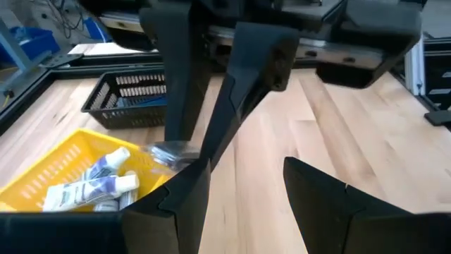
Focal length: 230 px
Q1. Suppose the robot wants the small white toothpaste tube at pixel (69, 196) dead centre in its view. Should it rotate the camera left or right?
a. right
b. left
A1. b

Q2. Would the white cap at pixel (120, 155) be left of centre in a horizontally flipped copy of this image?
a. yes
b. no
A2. b

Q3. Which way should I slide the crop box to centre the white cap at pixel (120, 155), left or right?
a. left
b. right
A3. a

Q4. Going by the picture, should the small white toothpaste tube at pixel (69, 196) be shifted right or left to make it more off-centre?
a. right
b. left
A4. b

